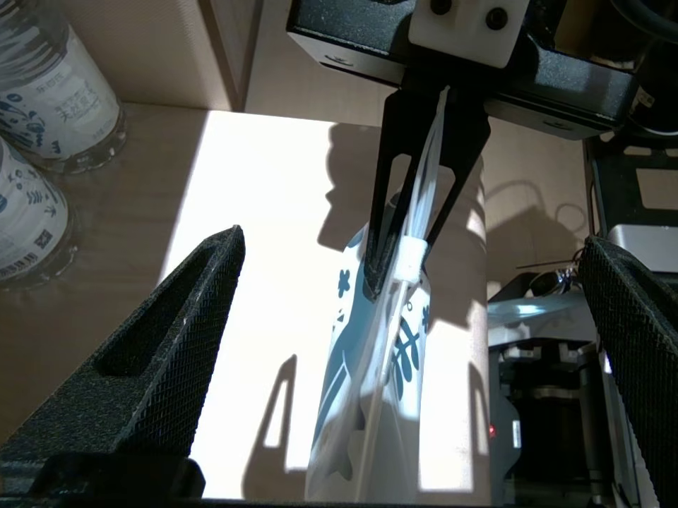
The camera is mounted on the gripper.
Comparing the white zip slider at (407,257) with the surface at (82,383), the nearer to the camera is the surface at (82,383).
The surface at (236,152) lies at roughly 330mm from the camera.
The actual distance between the surface at (147,319) and the white zip slider at (407,257) is close to 63mm.
For the surface at (227,476) versus the surface at (147,319), closer to the camera is the surface at (147,319).
The range from the camera to the surface at (498,202) is 1199mm.
The real-world distance between the surface at (236,152) and the surface at (82,383) is approximately 273mm.
Looking through the camera, the surface at (248,392) is about 262mm away.
The distance between the camera and the surface at (559,113) comes out to 134mm.
